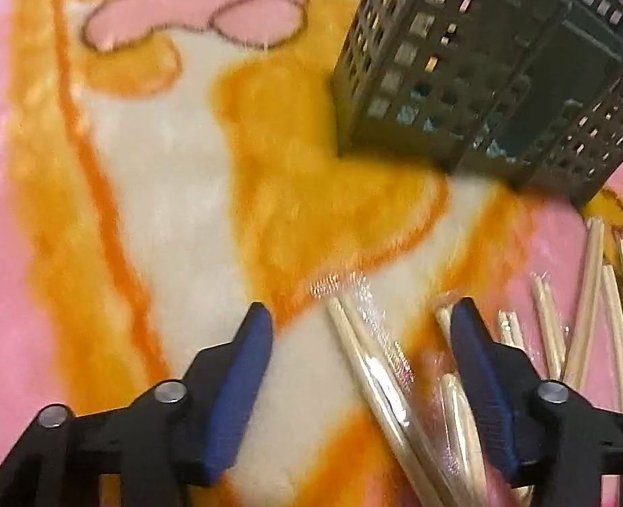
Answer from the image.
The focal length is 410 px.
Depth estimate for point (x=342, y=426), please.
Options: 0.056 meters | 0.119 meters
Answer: 0.119 meters
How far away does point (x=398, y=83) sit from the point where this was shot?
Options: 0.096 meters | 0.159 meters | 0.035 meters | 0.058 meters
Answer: 0.159 meters
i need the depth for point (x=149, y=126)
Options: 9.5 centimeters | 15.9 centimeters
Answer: 15.9 centimeters
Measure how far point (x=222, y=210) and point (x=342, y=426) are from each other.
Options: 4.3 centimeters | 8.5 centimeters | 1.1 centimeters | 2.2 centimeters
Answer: 8.5 centimeters
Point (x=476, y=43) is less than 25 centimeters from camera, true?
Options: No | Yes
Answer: Yes
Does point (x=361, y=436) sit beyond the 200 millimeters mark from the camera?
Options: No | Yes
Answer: No
